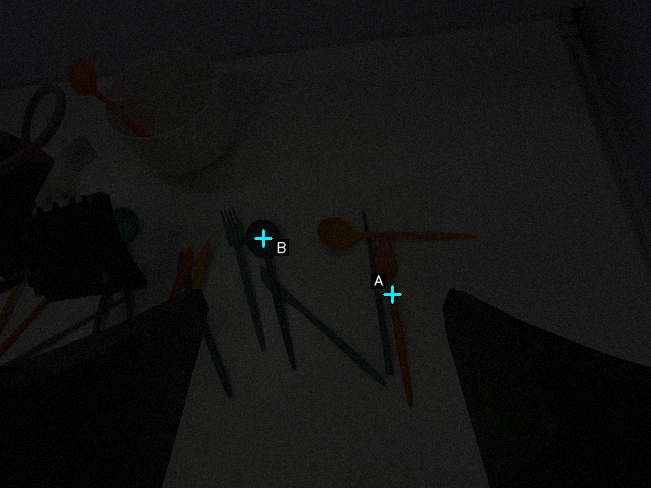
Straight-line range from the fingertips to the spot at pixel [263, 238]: 12.7 inches.
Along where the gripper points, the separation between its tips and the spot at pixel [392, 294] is 6.0 inches.
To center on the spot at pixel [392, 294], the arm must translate right.
